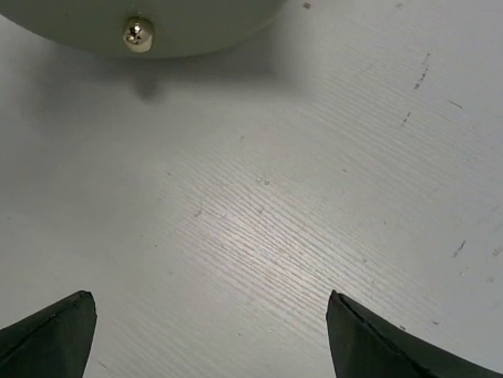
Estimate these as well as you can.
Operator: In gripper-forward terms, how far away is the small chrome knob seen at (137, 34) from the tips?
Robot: Looks like 221 mm.
